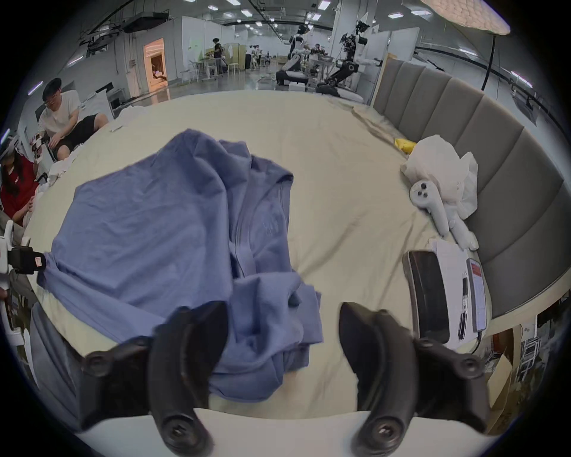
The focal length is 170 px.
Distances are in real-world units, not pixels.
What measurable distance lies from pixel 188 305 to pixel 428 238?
40.6 centimetres

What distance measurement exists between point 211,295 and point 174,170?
253 millimetres

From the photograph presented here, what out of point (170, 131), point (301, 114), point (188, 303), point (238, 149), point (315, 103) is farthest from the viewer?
point (315, 103)

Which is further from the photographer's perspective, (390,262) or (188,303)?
(390,262)

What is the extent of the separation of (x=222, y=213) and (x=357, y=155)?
341 millimetres

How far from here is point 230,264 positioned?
0.632 feet

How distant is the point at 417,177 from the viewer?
31.2cm

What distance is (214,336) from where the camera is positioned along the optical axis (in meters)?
0.080

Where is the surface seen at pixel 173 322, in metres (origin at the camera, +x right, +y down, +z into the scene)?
(-0.055, 0.046, 0.063)

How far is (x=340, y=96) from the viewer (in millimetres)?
1747

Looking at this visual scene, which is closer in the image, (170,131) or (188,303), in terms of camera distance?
(188,303)

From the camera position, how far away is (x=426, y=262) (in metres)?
0.215

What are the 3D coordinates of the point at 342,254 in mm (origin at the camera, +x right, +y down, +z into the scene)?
(76, 35, 218)

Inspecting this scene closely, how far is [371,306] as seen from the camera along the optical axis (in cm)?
18.0

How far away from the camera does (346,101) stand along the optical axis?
0.699 meters

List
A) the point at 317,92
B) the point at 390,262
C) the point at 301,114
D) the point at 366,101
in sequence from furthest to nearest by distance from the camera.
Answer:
1. the point at 366,101
2. the point at 317,92
3. the point at 301,114
4. the point at 390,262

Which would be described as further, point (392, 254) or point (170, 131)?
point (170, 131)

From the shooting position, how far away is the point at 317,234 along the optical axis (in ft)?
0.760

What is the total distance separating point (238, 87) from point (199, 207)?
12.854ft

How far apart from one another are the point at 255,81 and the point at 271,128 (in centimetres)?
420.2

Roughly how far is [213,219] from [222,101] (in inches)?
25.61

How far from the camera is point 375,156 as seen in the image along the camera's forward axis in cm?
38.4

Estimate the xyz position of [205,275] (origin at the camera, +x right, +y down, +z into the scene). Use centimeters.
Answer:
(-9.6, 5.6, 18.4)
